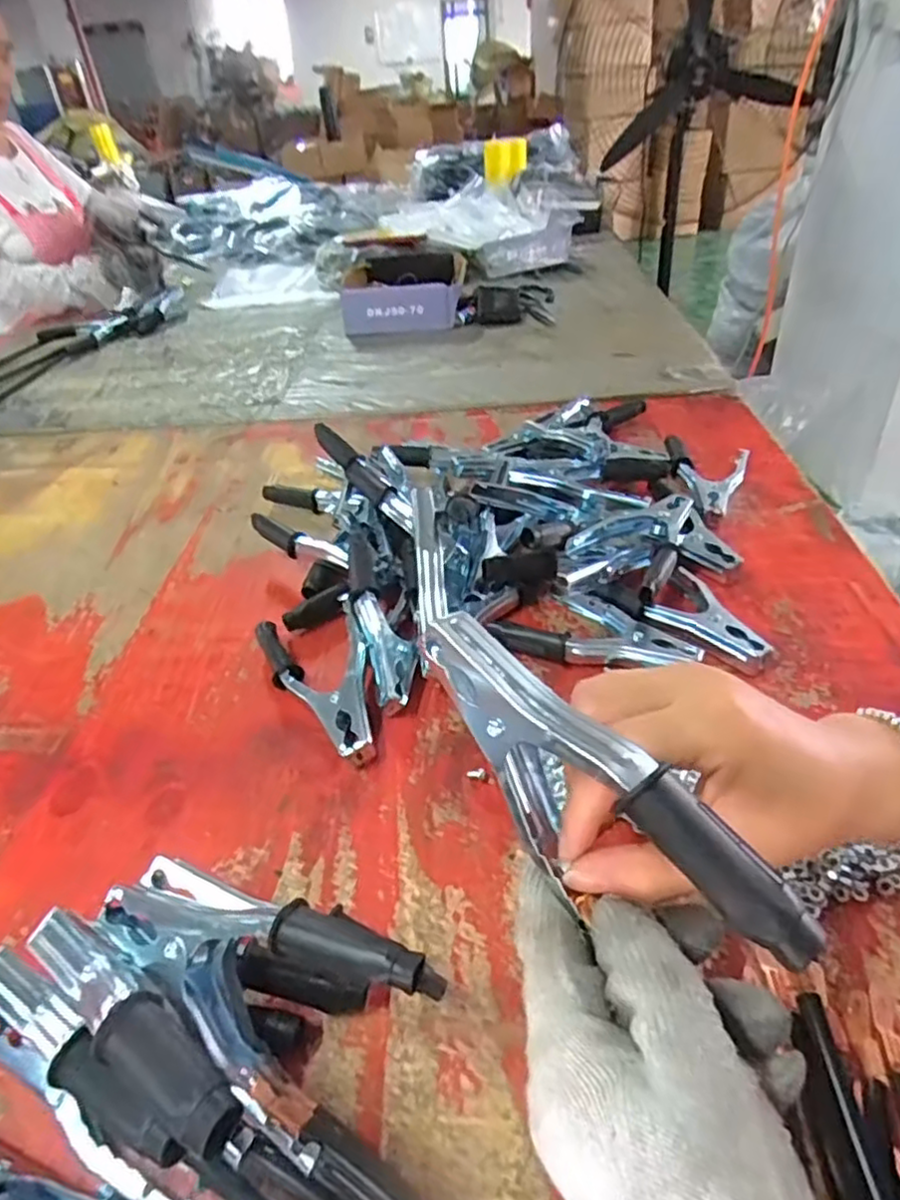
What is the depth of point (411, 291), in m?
1.19
